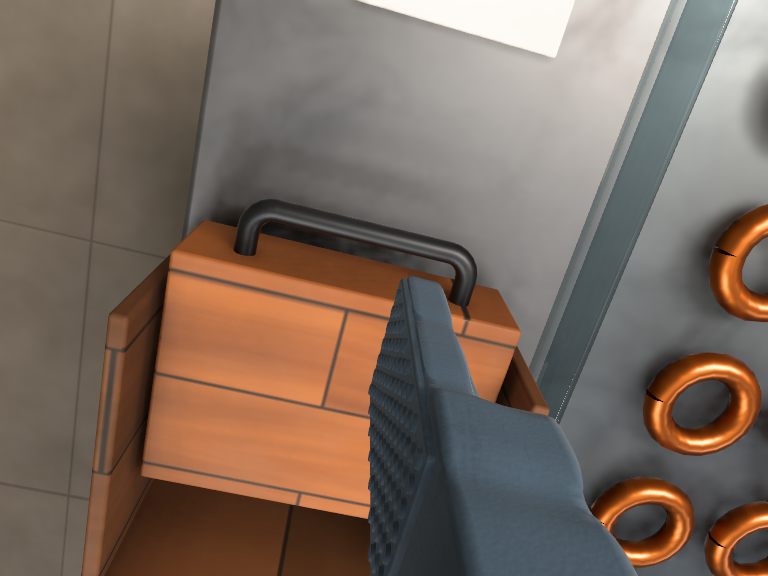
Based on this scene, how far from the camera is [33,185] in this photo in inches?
42.31

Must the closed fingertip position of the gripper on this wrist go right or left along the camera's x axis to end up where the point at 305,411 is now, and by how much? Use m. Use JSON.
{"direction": "left", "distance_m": 0.036}

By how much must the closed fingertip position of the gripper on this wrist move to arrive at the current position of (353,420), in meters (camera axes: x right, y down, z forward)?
(-0.014, 0.051, 0.135)

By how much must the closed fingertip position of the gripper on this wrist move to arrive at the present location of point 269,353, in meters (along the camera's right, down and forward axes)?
(-0.050, 0.018, 0.122)

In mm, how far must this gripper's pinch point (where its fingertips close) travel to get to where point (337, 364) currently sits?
128

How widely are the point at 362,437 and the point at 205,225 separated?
0.126 m

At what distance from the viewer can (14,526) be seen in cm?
134.6

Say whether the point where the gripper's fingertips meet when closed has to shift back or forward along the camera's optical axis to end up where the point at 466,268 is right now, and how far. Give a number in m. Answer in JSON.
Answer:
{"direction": "forward", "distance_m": 0.124}

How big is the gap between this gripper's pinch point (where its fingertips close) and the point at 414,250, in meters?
0.124

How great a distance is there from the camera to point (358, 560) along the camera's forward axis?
333 mm

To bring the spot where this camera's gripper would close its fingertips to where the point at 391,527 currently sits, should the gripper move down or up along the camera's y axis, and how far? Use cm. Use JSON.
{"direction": "down", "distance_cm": 2.3}

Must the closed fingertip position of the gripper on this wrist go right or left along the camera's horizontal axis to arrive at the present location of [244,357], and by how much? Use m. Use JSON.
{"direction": "left", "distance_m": 0.061}

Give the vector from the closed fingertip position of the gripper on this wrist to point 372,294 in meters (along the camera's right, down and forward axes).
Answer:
(-0.004, -0.008, 0.115)

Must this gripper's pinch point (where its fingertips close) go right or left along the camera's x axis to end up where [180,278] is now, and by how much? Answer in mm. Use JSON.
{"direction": "left", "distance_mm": 85}

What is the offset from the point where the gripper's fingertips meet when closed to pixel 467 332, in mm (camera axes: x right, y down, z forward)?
(37, 9, 120)

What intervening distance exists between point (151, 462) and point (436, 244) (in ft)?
0.557

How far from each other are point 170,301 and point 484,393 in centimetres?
14.5

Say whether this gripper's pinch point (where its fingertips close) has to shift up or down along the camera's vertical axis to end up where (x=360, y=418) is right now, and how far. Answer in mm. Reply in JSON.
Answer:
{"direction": "down", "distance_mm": 50}

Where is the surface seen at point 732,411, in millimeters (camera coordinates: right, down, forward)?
(197, 70, 339)

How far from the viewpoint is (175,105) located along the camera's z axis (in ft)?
3.383
